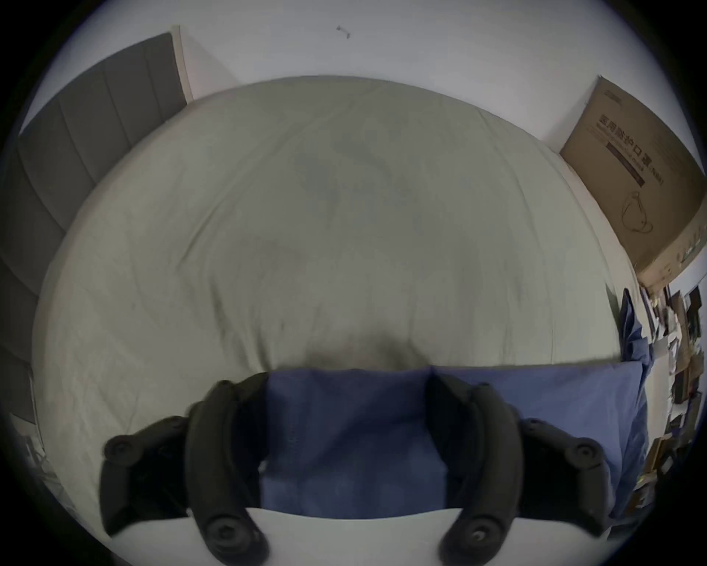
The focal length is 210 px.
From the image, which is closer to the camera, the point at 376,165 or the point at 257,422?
the point at 257,422

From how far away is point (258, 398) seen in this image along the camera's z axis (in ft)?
0.268

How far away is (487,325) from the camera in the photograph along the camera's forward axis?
0.348 ft

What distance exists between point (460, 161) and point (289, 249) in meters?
0.209

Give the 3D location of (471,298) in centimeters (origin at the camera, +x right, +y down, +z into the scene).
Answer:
(7.1, 0.9, 11.3)

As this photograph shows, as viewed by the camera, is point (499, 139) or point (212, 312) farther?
point (499, 139)

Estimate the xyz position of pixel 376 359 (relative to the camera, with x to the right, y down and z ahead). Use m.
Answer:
(0.011, 0.036, 0.095)

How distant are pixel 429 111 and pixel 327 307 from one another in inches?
15.70

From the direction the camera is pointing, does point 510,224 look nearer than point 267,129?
Yes

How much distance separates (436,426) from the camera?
3.23 inches

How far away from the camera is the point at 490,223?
14.6 centimetres

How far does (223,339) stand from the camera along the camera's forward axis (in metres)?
0.092

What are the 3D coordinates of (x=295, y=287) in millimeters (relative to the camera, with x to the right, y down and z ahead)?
(-31, 2, 109)

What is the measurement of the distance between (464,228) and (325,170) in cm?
12.0

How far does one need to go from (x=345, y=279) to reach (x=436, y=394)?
77mm

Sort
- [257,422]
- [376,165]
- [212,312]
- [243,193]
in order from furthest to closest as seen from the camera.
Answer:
[376,165] → [243,193] → [212,312] → [257,422]

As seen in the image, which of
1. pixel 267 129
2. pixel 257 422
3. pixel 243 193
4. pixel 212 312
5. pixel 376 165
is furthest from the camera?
pixel 267 129

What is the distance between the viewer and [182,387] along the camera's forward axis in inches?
3.06

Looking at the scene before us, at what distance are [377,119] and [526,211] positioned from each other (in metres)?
0.218

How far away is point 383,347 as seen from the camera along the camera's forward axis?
3.85 inches

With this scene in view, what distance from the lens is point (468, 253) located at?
12.9 centimetres

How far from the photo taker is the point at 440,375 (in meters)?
0.094

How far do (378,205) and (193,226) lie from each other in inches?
5.49
